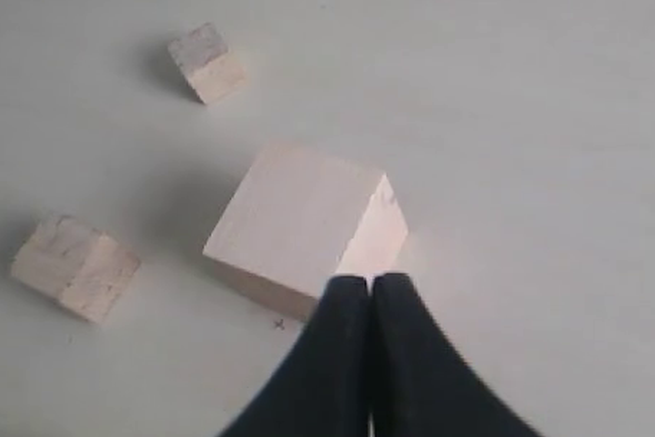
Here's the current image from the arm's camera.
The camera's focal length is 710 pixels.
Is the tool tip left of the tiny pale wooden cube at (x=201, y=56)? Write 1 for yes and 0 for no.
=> 0
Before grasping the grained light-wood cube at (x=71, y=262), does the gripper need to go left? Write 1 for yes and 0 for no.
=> 1
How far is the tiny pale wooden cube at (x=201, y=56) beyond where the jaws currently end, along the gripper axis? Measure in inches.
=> 16.7
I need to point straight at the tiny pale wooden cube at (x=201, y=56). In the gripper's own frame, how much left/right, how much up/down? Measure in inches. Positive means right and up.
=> (-4.6, -2.4)
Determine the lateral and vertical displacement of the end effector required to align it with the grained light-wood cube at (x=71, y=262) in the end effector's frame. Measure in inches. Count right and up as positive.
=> (-7.1, -6.3)
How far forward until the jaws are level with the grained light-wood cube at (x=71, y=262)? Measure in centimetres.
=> 29.0
